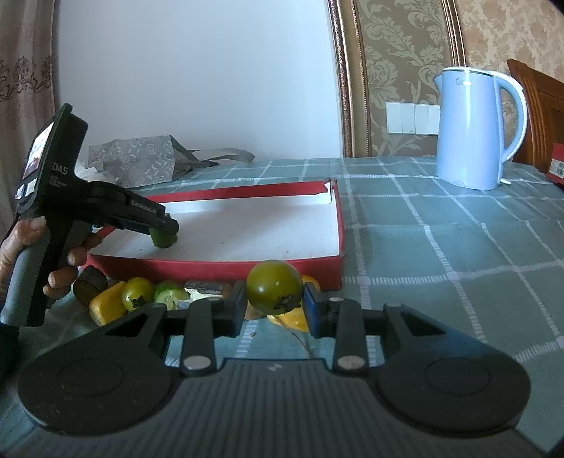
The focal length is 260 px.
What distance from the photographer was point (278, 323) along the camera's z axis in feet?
0.615

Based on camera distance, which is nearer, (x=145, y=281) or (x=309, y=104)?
(x=145, y=281)

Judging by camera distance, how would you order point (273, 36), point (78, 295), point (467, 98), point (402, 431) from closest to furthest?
point (402, 431) → point (78, 295) → point (467, 98) → point (273, 36)

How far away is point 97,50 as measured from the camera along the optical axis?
730 mm

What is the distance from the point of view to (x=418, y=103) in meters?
0.609

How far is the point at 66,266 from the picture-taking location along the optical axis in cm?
18.5

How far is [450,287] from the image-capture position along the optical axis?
0.632 feet

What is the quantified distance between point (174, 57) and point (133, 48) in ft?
0.676

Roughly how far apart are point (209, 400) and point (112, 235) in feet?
1.213

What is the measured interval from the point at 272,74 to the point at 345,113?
10.60 inches

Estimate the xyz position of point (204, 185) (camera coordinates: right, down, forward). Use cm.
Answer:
(-15.0, -8.2, 54.4)

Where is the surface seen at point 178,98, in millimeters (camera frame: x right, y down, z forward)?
(-336, -439, 798)

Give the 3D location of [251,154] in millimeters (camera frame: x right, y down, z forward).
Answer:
(-65, -188, 691)

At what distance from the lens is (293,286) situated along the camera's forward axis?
0.132 metres

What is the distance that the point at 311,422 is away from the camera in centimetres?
3.9

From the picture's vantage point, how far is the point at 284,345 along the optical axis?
17.1 cm

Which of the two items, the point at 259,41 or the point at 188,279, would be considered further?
the point at 259,41

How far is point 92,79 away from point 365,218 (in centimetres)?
117.6

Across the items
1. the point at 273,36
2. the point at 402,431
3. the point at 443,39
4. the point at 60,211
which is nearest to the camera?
the point at 402,431

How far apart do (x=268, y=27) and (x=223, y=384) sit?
35.07 inches

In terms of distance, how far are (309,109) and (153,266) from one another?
69.8cm

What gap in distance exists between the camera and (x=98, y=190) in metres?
0.190

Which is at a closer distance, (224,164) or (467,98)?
(467,98)
